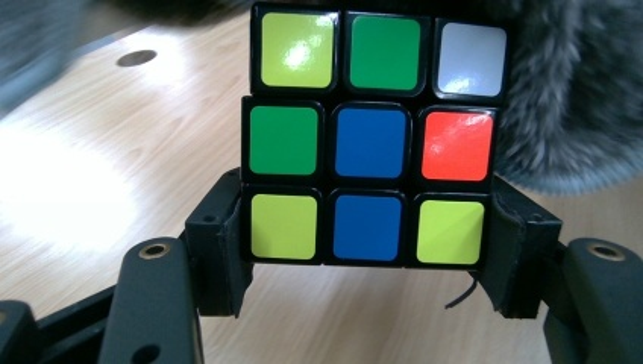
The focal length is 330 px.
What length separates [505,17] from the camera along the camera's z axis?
75mm

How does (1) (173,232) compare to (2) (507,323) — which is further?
(1) (173,232)

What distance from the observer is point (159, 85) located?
354 millimetres

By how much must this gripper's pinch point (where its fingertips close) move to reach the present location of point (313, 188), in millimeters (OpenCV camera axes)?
(-12, 0, -29)

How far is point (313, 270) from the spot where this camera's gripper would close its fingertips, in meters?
0.08

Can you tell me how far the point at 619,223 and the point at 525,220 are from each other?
17.4 cm

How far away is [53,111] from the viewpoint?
32.8 centimetres

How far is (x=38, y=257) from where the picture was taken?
7.85 inches

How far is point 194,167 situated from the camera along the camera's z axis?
9.82 inches

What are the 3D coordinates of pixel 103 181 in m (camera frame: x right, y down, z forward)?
(-0.163, -0.001, 0.246)

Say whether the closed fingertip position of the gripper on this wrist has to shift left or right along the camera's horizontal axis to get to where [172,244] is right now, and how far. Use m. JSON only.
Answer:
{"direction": "left", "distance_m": 0.043}

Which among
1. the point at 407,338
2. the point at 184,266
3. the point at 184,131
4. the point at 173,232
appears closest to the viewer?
the point at 184,266

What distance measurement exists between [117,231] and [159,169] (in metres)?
0.06

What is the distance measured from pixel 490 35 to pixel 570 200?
0.580 feet

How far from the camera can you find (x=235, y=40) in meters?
0.43

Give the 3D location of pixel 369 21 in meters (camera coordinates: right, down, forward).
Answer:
(0.011, -0.036, 0.075)

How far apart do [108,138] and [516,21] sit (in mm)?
313

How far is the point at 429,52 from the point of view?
3.00 inches

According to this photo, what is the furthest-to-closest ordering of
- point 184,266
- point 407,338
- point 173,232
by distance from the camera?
point 173,232 > point 407,338 > point 184,266

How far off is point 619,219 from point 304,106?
213 millimetres

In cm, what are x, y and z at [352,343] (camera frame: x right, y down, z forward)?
(1.4, 7.4, 15.1)

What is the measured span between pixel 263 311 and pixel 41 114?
0.33 meters

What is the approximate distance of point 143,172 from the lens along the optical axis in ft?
0.82

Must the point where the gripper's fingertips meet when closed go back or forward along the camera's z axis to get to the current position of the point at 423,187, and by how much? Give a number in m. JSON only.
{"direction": "back", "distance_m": 0.029}

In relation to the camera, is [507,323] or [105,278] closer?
[507,323]

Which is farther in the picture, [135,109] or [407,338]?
[135,109]

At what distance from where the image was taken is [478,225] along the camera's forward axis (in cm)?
8.3
